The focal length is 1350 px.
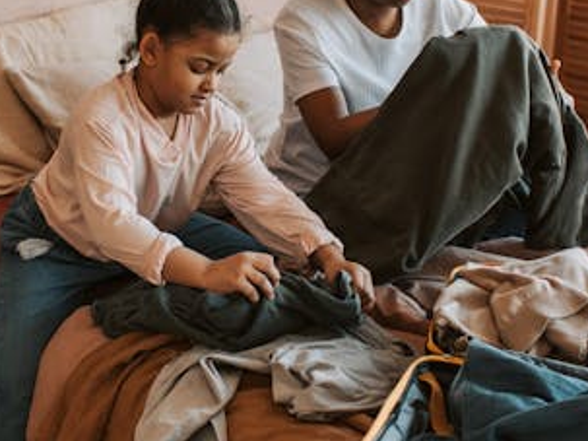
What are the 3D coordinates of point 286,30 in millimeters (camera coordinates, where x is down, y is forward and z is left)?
(-337, 2397, 13)

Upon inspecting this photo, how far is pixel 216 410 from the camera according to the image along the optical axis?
69.7 inches

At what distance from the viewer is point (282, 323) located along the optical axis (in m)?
1.92

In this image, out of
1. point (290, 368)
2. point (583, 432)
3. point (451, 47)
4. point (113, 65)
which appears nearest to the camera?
point (583, 432)

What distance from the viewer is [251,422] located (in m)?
1.77

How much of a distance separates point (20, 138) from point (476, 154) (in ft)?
3.31

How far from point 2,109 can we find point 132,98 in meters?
0.71

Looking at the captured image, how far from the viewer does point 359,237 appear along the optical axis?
214cm

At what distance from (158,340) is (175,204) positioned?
1.06 feet

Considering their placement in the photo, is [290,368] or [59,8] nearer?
[290,368]

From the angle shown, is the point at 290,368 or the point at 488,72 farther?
the point at 488,72

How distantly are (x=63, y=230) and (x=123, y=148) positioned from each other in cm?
19

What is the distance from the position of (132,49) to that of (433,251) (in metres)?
0.57

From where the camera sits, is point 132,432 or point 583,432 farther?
point 132,432

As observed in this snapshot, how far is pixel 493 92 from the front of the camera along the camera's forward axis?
2.17 m

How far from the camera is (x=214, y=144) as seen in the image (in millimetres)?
2177

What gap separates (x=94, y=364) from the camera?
1.94m

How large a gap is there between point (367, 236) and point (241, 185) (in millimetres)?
217

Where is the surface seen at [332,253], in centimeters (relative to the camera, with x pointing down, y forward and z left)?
(5, 206, -6)

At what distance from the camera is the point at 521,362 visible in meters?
1.66

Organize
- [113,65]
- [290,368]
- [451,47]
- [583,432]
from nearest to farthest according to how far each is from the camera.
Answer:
[583,432]
[290,368]
[451,47]
[113,65]

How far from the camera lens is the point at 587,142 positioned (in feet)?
7.62

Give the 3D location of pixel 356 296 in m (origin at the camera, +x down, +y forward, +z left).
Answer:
(0.11, 1.94, -0.09)
